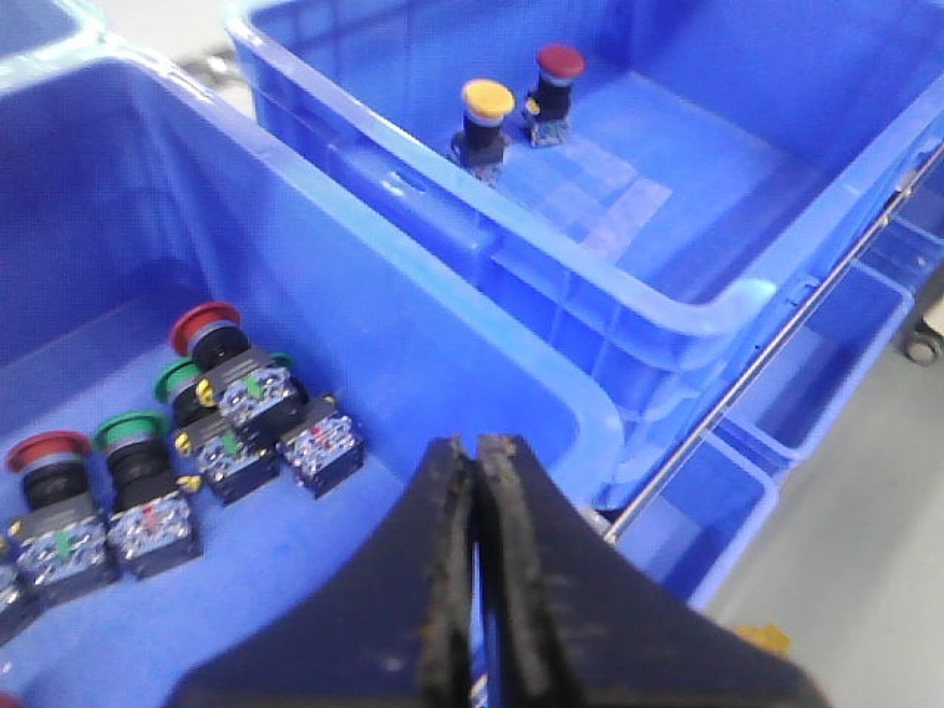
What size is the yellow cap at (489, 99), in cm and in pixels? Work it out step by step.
Real span ≈ 3.7 cm
Opposite edges: (464, 89), (512, 108)
Span in pixels = √((512 - 464)² + (108 - 89)²) = 52 px
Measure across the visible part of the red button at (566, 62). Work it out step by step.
Real span ≈ 3.6 cm
Opposite edges: (539, 57), (584, 66)
Span in pixels = √((584 - 539)² + (66 - 57)²) = 46 px
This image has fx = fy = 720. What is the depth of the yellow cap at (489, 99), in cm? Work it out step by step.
Depth = focal length · real span / span in pixels = 720 · 3.7 / 52 = 51.2 cm
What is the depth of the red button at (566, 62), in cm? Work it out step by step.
Depth = focal length · real span / span in pixels = 720 · 3.6 / 46 = 56.3 cm
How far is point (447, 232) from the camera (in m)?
0.34
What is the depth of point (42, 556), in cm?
32.8
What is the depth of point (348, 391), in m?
0.39
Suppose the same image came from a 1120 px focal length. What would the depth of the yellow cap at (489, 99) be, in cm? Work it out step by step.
Depth = focal length · real span / span in pixels = 1120 · 3.7 / 52 = 79.7 cm
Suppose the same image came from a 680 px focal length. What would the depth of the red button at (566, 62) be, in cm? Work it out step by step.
Depth = focal length · real span / span in pixels = 680 · 3.6 / 46 = 53.2 cm
